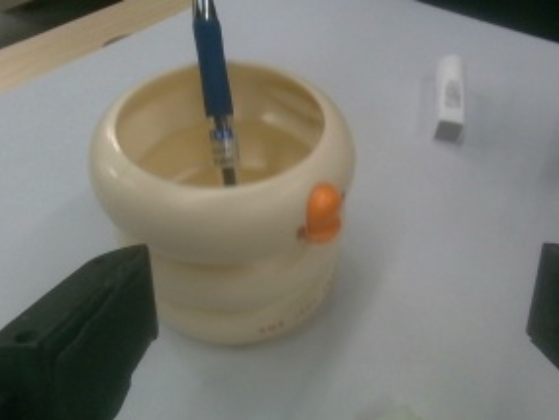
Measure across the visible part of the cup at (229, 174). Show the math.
Physical size ≈ 12.5 cm
Endpoints: (175, 71), (305, 320)
Size in the image = √((305 - 175)² + (320 - 71)²) = 281 px
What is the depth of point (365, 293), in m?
0.23
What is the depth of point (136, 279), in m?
0.08
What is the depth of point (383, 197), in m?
0.28
